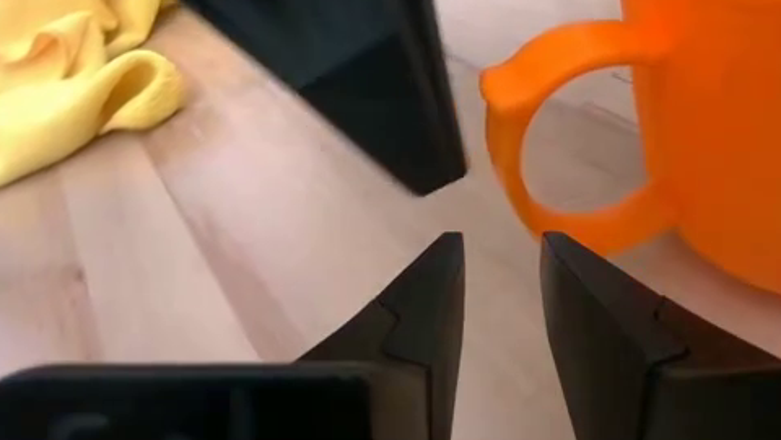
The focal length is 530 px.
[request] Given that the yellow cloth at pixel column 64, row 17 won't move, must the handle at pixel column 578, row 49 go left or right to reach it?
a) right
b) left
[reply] b
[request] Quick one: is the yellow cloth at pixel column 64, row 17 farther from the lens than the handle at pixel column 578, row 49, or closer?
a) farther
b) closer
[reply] a
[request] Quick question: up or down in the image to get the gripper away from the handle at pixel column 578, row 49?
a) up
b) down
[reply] b
